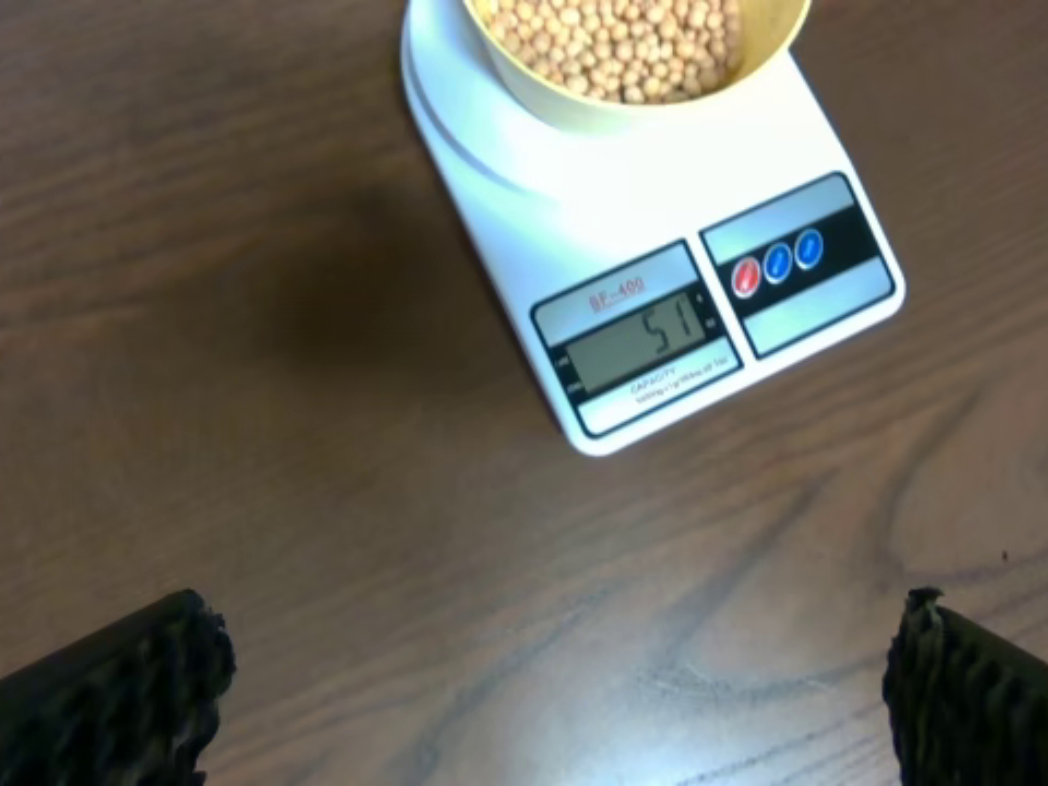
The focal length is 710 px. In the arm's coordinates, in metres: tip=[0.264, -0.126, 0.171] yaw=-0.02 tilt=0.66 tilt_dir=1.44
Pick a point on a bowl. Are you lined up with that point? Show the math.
Bowl: at (608, 116)
Going straight down, the gripper lands at: (524, 577)
Gap right in the picture ≈ 0.022 m
Gap up in the picture ≈ 0.147 m
Picture right, in the arm's axes = (cos(yaw), sin(yaw)) = (cos(-0.02), sin(-0.02)) = (1.000, -0.020)
Picture up, in the arm's axes = (-sin(yaw), cos(yaw)) = (0.020, 1.000)
Move = gap right * picture right + gap up * picture up = 0.022 * (1.000, -0.020) + 0.147 * (0.020, 1.000) = (0.025, 0.147) m
New position = tip + move = (0.264, -0.126) + (0.025, 0.147) = (0.289, 0.021) m
Distance to move = sqrt(0.025^2 + 0.147^2) = 0.149 m
Lined up (within 0.02 m)? 0.149 >= 0.02, so no
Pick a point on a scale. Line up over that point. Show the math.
Scale: at (684, 249)
Going straight down, the gripper lands at: (524, 577)
Gap right in the picture ≈ 0.059 m
Gap up in the picture ≈ 0.124 m
Picture right, in the arm's axes = (cos(yaw), sin(yaw)) = (cos(-0.02), sin(-0.02)) = (1.000, -0.020)
Picture up, in the arm's axes = (-sin(yaw), cos(yaw)) = (0.020, 1.000)
Move = gap right * picture right + gap up * picture up = 0.059 * (1.000, -0.020) + 0.124 * (0.020, 1.000) = (0.061, 0.123) m
New position = tip + move = (0.264, -0.126) + (0.061, 0.123) = (0.325, -0.003) m
Distance to move = sqrt(0.061^2 + 0.123^2) = 0.137 m
Lined up before the move (within 0.02 m)? 0.137 >= 0.02, so no
